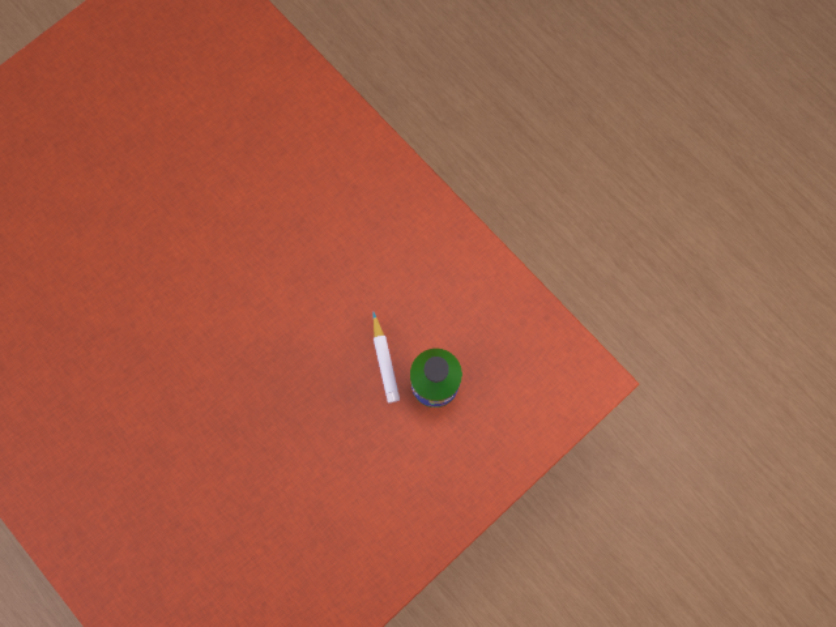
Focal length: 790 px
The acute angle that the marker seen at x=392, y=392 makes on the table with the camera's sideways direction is 77 deg.
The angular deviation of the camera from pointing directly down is 12 deg.
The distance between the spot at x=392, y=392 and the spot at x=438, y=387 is 13 cm.
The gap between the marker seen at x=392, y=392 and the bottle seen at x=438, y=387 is 2 cm.
